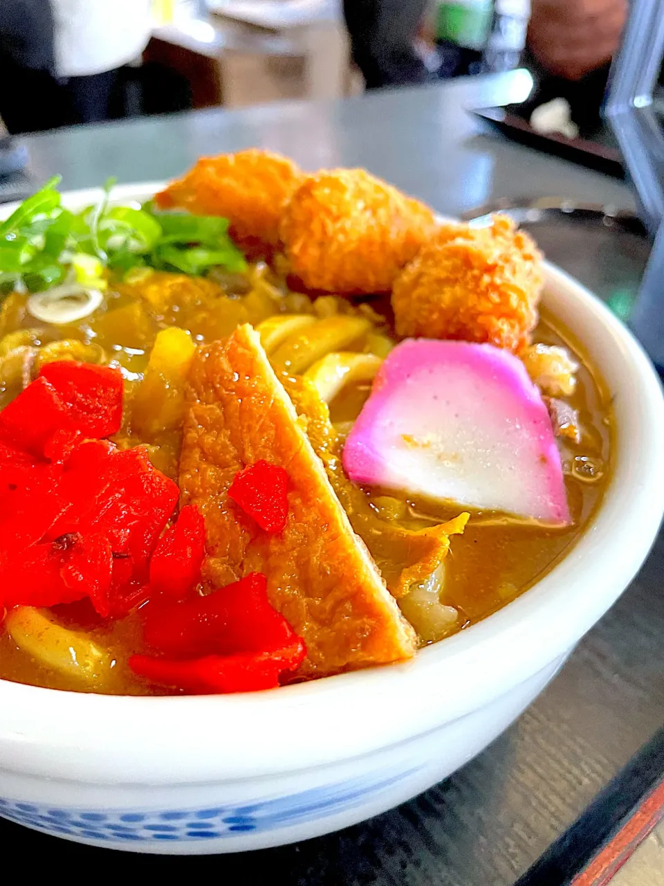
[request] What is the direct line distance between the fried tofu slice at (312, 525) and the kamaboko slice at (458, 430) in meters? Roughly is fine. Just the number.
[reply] 0.05
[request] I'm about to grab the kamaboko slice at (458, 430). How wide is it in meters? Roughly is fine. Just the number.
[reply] 0.04
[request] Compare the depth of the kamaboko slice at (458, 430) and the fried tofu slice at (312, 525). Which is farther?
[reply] kamaboko slice
